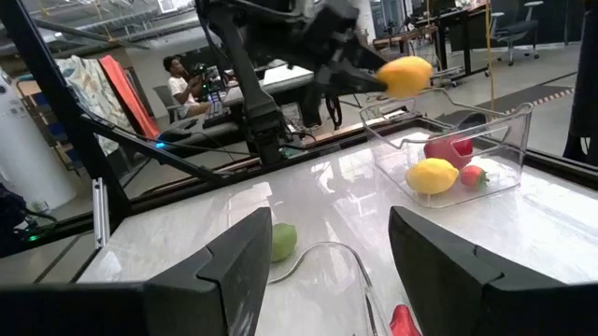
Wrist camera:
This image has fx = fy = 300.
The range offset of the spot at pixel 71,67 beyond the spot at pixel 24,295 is 2.964 metres.
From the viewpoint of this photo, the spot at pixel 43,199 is 3.252 metres away.
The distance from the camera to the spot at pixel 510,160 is 0.381 metres.
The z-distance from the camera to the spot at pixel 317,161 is 0.714 metres.
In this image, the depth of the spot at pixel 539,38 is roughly 4.213 metres.
